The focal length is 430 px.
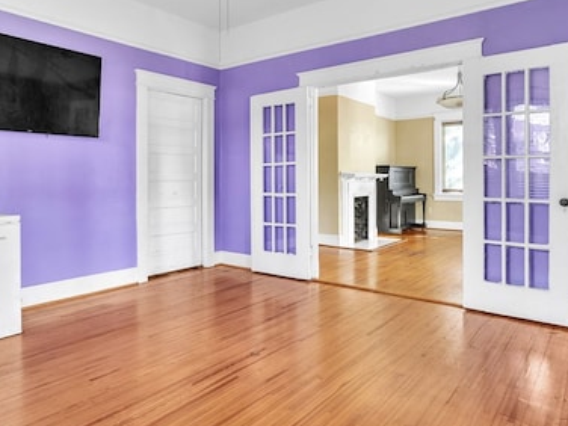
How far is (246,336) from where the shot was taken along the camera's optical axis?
311 centimetres

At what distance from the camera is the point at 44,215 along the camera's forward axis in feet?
12.0

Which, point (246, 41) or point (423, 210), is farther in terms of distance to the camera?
point (423, 210)

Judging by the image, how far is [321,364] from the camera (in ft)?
8.77

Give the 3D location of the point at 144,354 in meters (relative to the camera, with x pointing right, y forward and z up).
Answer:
(-0.90, 2.75, -0.89)

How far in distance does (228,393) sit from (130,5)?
3925 mm

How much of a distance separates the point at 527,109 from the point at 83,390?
3.63 metres

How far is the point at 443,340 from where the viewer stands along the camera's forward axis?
314cm

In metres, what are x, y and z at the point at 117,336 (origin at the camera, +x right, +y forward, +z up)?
(-1.20, 3.05, -0.87)

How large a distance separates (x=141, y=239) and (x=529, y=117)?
372 cm

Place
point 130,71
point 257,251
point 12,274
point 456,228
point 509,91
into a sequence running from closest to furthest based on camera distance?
point 12,274
point 509,91
point 130,71
point 257,251
point 456,228

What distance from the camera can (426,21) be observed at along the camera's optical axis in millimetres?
3963

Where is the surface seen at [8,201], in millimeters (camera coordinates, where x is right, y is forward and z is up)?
(-2322, 3404, 95)

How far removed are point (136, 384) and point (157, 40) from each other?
145 inches

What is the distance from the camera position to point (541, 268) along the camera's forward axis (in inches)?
141

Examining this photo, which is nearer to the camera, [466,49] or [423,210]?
[466,49]

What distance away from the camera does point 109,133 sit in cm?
415

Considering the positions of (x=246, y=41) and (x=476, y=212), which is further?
(x=246, y=41)

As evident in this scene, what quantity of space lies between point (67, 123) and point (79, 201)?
0.75 metres

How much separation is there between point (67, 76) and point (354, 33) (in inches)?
112

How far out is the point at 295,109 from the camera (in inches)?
188

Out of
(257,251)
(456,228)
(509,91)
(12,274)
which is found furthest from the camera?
(456,228)

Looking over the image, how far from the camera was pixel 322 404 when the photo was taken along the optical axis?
87.4 inches
